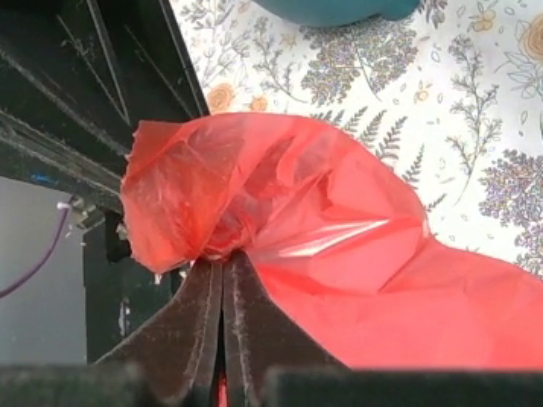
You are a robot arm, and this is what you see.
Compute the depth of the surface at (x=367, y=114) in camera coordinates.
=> Around 473mm.
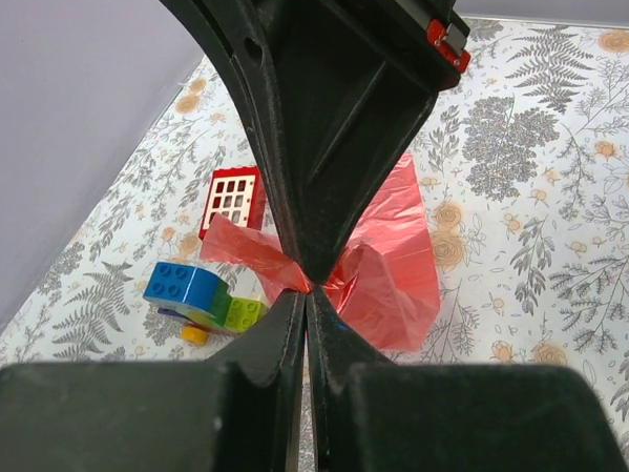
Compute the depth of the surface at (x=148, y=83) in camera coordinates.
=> Around 640mm.
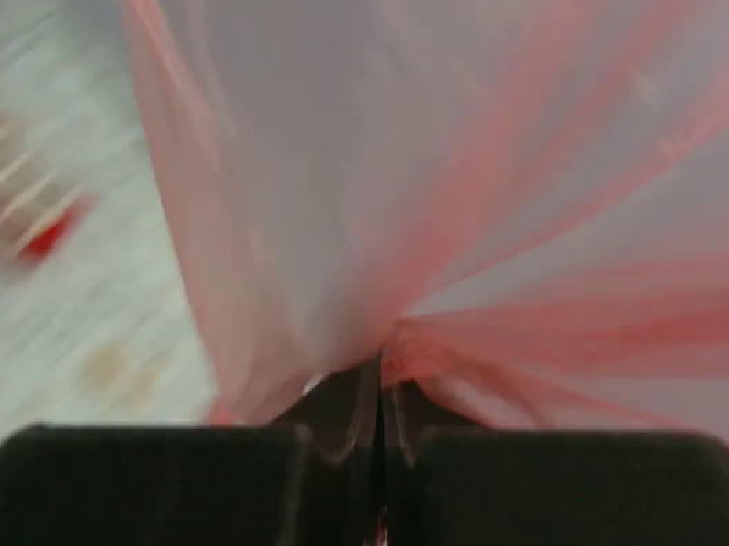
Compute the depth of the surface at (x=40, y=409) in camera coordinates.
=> Around 444mm.
